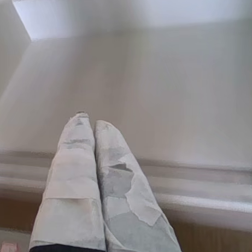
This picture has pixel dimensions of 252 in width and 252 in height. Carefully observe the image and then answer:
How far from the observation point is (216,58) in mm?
905

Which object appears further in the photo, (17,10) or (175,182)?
(17,10)

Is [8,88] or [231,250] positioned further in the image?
[8,88]

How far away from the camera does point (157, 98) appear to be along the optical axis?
2.917 feet

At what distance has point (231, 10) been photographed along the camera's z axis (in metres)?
0.974

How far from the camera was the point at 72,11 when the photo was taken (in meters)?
1.067

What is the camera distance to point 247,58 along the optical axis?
882mm

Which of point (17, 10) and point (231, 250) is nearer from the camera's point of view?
point (231, 250)

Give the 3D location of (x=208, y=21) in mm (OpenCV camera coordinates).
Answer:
(206, -269, 988)

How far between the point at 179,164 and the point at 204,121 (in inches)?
4.47

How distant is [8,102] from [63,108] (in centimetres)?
18.6

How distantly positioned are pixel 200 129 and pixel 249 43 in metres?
0.254

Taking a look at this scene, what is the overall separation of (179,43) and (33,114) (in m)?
0.427

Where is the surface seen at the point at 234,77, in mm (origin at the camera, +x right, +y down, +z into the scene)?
(238, -108, 862)

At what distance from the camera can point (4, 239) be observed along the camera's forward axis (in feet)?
1.873

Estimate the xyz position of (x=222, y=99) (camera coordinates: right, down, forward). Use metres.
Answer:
(0.208, -0.057, 0.839)

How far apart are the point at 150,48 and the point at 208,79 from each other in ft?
0.618

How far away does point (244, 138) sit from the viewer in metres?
0.777

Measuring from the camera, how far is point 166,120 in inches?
33.48

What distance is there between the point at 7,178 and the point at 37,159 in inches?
3.71

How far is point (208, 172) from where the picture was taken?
766 millimetres
